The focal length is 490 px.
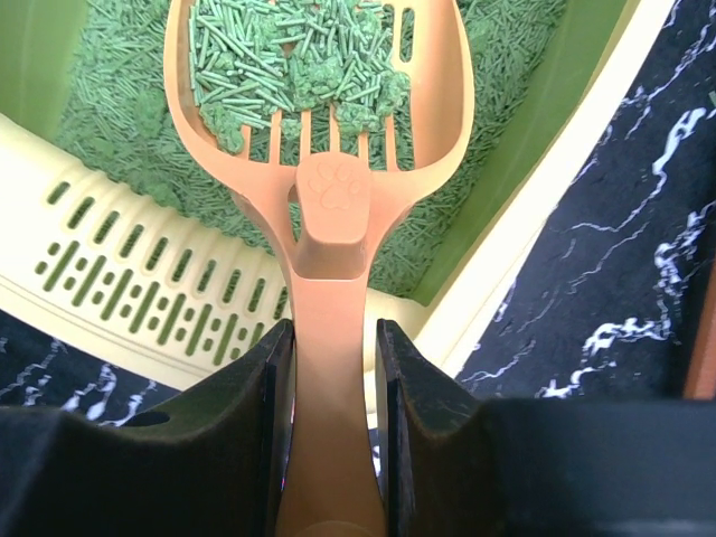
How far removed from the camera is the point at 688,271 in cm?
34.4

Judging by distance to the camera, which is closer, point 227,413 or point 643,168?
point 227,413

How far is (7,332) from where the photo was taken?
11.80 inches

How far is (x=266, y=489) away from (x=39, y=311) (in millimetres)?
180

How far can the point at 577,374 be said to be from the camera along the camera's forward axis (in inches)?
13.68

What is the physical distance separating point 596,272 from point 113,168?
319 mm

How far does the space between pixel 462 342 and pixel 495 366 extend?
0.398 feet

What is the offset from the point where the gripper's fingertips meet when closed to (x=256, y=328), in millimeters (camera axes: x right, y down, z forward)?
(-41, 9, 79)

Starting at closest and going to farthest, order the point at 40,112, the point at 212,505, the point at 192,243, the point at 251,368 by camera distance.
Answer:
the point at 212,505, the point at 251,368, the point at 192,243, the point at 40,112

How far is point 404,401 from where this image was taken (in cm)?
8.3

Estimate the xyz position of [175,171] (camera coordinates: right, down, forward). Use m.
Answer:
(-0.105, -0.056, 0.279)

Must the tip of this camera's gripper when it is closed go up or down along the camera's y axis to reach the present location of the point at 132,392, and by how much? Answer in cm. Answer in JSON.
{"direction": "down", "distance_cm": 6.1}

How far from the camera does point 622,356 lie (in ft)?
1.15

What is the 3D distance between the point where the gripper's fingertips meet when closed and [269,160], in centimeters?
6.2

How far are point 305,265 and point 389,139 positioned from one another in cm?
7.0

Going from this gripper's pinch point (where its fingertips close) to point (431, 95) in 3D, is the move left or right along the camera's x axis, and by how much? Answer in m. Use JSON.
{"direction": "right", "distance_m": 0.034}

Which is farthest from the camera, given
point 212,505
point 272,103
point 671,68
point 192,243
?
point 671,68

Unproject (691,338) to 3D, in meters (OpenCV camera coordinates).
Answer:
(0.247, 0.052, 0.353)

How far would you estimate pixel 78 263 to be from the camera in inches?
8.35

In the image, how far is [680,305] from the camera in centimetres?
34.8

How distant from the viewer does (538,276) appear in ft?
1.09

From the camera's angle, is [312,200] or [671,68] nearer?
[312,200]

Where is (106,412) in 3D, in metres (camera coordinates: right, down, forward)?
(-0.164, 0.094, 0.314)

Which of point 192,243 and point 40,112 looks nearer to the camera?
point 192,243

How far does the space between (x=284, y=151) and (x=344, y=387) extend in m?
0.09

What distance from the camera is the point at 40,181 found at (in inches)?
8.20

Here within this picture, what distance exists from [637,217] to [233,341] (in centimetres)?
28.3
